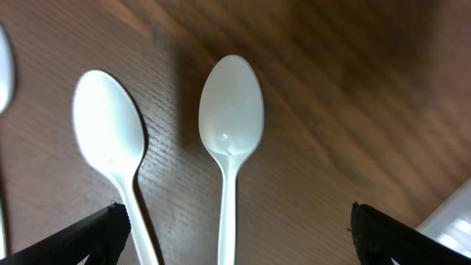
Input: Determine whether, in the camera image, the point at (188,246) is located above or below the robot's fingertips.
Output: Below.
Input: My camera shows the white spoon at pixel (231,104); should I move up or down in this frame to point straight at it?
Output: Up.
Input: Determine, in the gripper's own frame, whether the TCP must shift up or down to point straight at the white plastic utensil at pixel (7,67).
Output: Up.
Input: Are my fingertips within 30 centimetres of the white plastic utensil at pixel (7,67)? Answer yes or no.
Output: Yes.
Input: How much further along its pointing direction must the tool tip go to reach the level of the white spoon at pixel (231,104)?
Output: About 6.0 centimetres.
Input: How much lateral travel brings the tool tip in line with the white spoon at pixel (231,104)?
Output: 0.3 centimetres to the left.
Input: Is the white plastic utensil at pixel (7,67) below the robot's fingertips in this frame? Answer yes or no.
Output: No.
